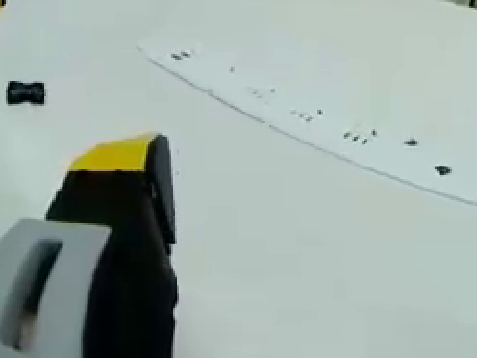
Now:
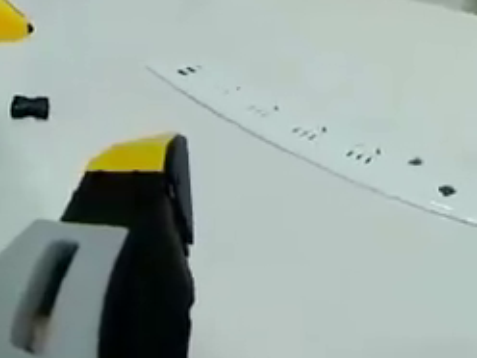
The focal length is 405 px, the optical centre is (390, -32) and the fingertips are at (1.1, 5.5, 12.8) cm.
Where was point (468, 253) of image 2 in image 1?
[463, 231]
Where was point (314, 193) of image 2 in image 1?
[313, 173]
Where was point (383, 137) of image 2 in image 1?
[379, 120]
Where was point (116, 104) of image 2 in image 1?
[109, 89]
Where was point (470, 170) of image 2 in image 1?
[463, 151]
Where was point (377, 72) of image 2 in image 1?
[367, 57]
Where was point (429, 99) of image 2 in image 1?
[419, 83]
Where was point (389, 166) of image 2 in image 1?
[385, 147]
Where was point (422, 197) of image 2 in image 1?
[418, 176]
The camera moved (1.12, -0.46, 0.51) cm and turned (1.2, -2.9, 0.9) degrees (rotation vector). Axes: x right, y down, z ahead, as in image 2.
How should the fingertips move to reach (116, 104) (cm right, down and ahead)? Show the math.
Match in image 1: (109, 89)
Lens distortion: too large to triangulate
Depth by eye ≈ 22.3 cm
Right of the camera ≈ -19.1 cm
Down from the camera ≈ 9.5 cm
Offset = (right, down, depth) − fingertips = (-19.1, 9.5, 22.3) − (1.1, 5.5, 12.8) = (-20.2, 4.0, 9.5) cm
Between the fingers? no
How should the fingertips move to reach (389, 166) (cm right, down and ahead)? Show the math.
Match in image 1: (385, 147)
Lens distortion: large, but it mostly cancels out here
Without the rotation = (385, 147) rotated by (-1.2, 2.9, -0.9) degrees = (408, 157)
Shift in x = 408 − 389 = 19 px
Pixels from centre = 408 − 390 = 18 px
Depth = (focal length × move right − pixels from centre × move ahead) / shift = (405 × 1.12 − 18 × 0.51) / 19 = (453.6 − 9.18) / 19 = 444.42 / 19 = 23.4 cm
Right of the camera ≈ -0.1 cm
Down from the camera ≈ 12.5 cm
Offset = (right, down, depth) − fingertips = (-0.1, 12.5, 23.4) − (1.1, 5.5, 12.8) = (-1.2, 7.0, 10.6) cm
Between the fingers? no
